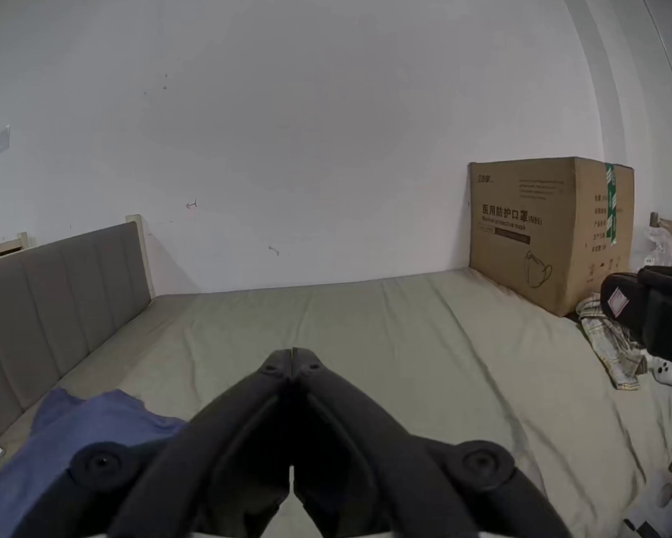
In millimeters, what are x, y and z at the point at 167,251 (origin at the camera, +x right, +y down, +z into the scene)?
(-728, -63, 1039)

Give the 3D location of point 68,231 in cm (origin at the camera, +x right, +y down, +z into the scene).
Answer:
(-130.9, -14.7, 90.9)

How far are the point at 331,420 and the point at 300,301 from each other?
946 millimetres

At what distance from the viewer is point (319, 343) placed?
2.408 feet

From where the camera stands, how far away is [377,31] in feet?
2.96

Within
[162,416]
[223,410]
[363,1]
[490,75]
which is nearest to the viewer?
[223,410]

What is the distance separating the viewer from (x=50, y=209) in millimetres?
851

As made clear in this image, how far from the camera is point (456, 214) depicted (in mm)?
1209

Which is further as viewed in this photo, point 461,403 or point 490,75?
point 490,75

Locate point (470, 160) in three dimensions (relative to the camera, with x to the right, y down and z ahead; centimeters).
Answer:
(64.9, -48.3, 114.3)

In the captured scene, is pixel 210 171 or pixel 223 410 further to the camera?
pixel 210 171

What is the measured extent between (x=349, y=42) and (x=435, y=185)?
2.397 ft

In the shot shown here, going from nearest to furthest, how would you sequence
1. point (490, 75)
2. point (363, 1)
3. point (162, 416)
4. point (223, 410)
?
point (223, 410)
point (162, 416)
point (363, 1)
point (490, 75)

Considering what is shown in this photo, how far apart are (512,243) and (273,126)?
1055 mm

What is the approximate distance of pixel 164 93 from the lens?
83.9 cm

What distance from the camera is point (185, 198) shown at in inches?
39.07

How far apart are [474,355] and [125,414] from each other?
78.9cm

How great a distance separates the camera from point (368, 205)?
112.9 centimetres

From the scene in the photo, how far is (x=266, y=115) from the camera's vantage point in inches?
37.55

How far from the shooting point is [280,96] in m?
0.94

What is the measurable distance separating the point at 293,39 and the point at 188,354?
123.7cm

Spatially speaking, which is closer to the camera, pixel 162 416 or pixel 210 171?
pixel 162 416

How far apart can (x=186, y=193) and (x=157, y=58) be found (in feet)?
2.15
